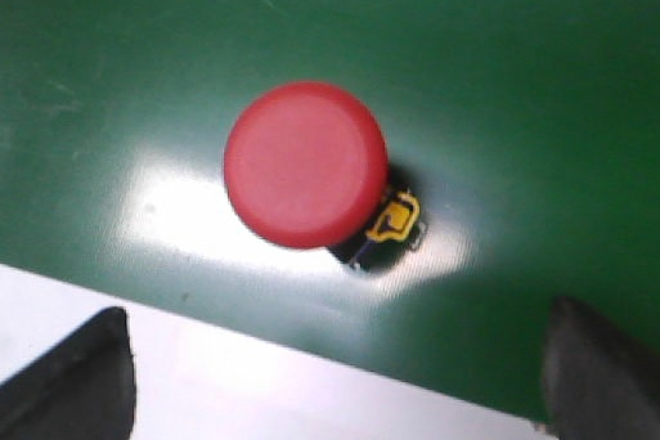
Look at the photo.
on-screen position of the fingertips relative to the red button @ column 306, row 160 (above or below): below
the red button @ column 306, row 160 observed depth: 140 mm
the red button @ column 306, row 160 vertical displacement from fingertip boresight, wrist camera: up: 25 mm
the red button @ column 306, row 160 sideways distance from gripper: left: 10 mm
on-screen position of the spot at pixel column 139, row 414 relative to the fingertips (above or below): below
